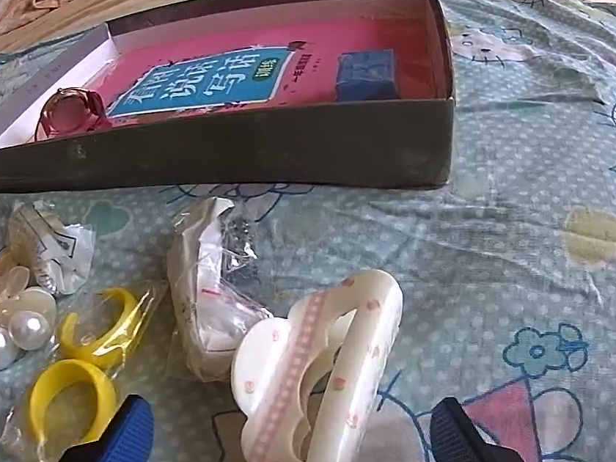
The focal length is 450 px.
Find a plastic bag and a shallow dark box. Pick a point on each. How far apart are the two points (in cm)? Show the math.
Plastic bag: at (212, 259), depth ≈ 15.6 cm
Shallow dark box: at (395, 143), depth ≈ 16.9 cm
Offset in the image plane ≈ 8.4 cm
Depth offset = 16.9 - 15.6 = 1.3 cm
Straight-line distance = sqrt(offset in the image plane^2 + depth offset^2) = sqrt(8.4^2 + 1.3^2) = 8.5 cm
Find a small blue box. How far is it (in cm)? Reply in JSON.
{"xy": [367, 76], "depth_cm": 19.5}
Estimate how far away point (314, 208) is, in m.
0.189
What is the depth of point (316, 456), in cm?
10.9
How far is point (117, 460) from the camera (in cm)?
9.0
